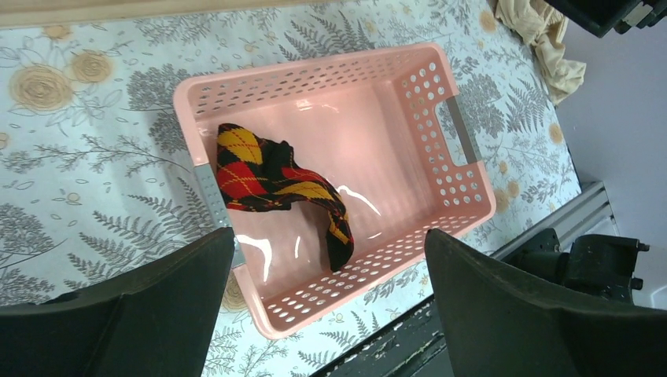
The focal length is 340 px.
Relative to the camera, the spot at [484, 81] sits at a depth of 54.2 cm.
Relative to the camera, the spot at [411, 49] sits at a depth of 36.2 cm.
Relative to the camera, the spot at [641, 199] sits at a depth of 63.3 cm.
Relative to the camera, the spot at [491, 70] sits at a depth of 55.4 cm.
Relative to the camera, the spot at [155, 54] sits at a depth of 31.9 cm.
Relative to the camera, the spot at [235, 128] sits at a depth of 29.9 cm.
